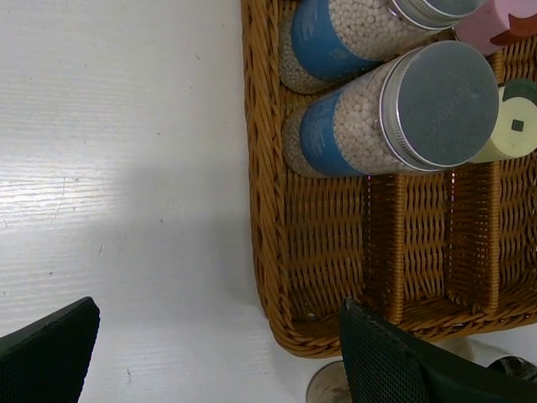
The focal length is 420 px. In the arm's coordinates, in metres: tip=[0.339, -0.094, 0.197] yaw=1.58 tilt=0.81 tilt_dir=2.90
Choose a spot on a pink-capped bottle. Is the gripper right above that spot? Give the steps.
Pink-capped bottle: pixel (504, 21)
Where the gripper would land: (166, 255)
Error right in the image ≈ 0.185 m
Error up in the image ≈ 0.146 m
Image right, in the arm's axes = (cos(yaw), sin(yaw)) = (cos(1.58), sin(1.58)) = (-0.009, 1.000)
Image up, in the arm's axes = (-sin(yaw), cos(yaw)) = (-1.000, -0.009)
Move = error right * image right + error up * image up = 0.185 * (-0.009, 1.000) + 0.146 * (-1.000, -0.009) = (-0.148, 0.184) m
Goal = tip + move = (0.339, -0.094) + (-0.148, 0.184) = (0.191, 0.090) m
Distance to move = sqrt((-0.148)^2 + 0.184^2) = 0.236 m
Lined up (within 0.02 m)? 0.236 >= 0.02, so no
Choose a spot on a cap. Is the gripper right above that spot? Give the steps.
Cap: pixel (439, 99)
Where the gripper would land: (166, 255)
Error right in the image ≈ 0.110 m
Error up in the image ≈ 0.086 m
Image right, in the arm's axes = (cos(yaw), sin(yaw)) = (cos(1.58), sin(1.58)) = (-0.009, 1.000)
Image up, in the arm's axes = (-sin(yaw), cos(yaw)) = (-1.000, -0.009)
Move = error right * image right + error up * image up = 0.110 * (-0.009, 1.000) + 0.086 * (-1.000, -0.009) = (-0.087, 0.109) m
Goal = tip + move = (0.339, -0.094) + (-0.087, 0.109) = (0.252, 0.015) m
Distance to move = sqrt((-0.087)^2 + 0.109^2) = 0.139 m
Lined up (within 0.02 m)? 0.139 >= 0.02, so no
